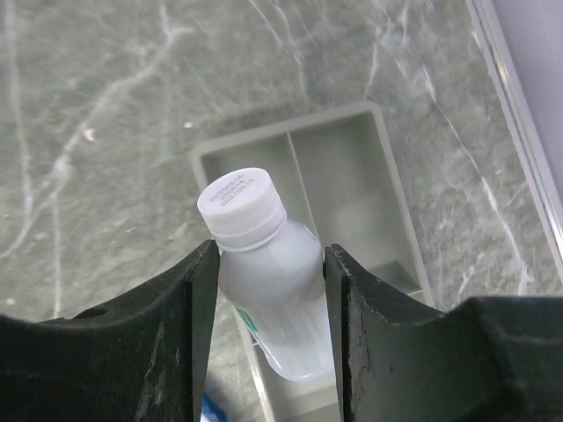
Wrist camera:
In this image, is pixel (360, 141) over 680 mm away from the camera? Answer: nope
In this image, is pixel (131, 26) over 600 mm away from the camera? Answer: nope
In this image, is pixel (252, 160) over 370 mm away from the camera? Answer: nope
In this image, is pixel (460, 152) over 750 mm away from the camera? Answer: nope
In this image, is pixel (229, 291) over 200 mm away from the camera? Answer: nope
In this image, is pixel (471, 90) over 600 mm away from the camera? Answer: nope
